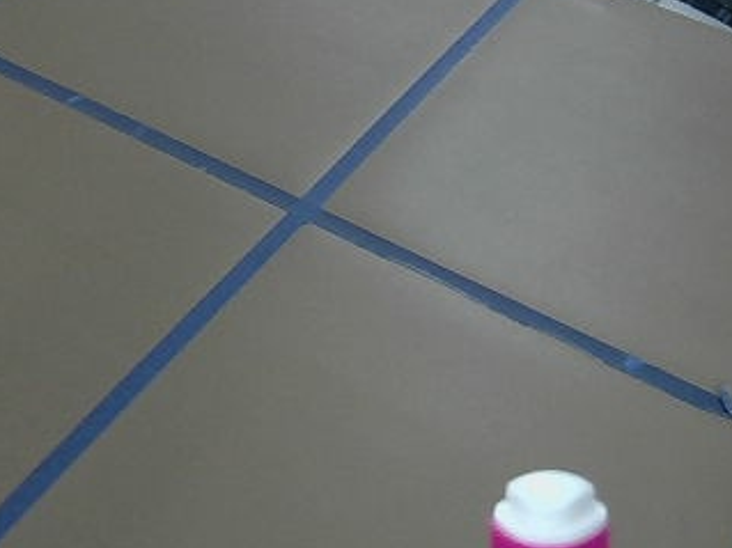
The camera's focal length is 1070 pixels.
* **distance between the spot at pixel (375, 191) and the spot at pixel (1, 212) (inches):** 6.7
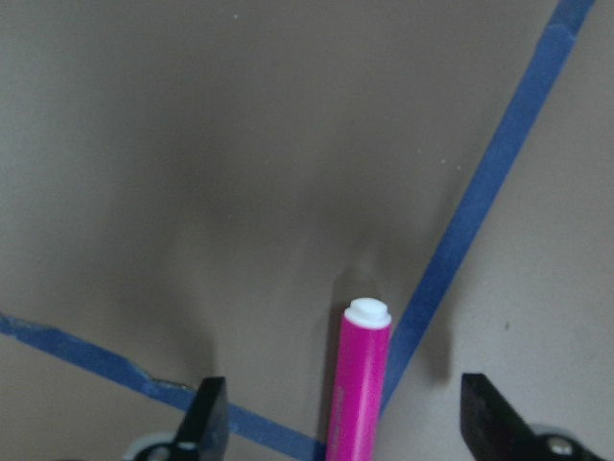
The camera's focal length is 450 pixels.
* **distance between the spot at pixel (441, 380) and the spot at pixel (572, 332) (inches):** 1.9
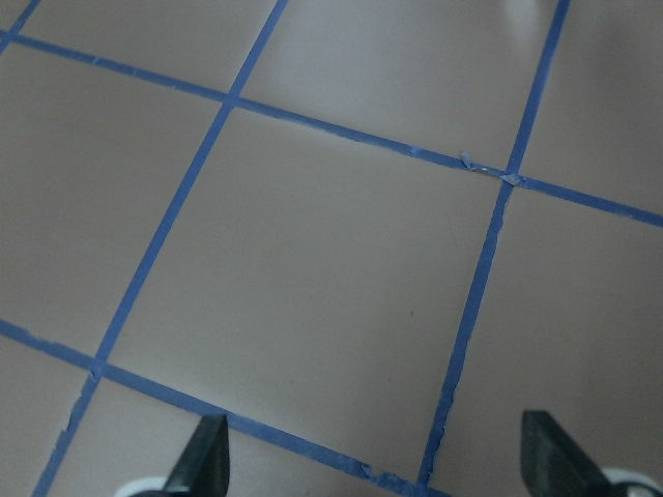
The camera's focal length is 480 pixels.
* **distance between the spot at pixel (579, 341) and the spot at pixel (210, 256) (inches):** 10.9
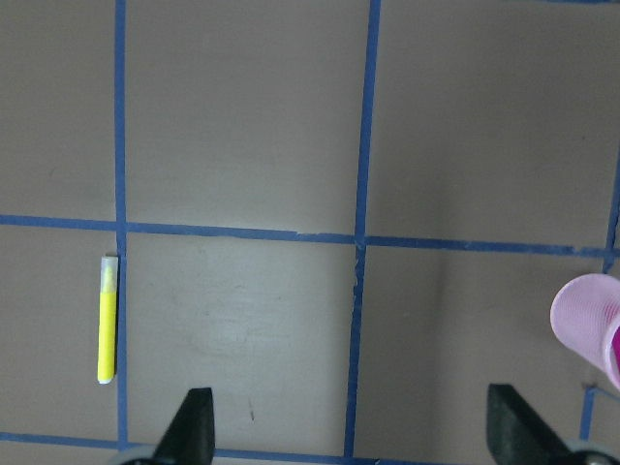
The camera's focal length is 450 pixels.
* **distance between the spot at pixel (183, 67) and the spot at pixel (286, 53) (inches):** 3.9
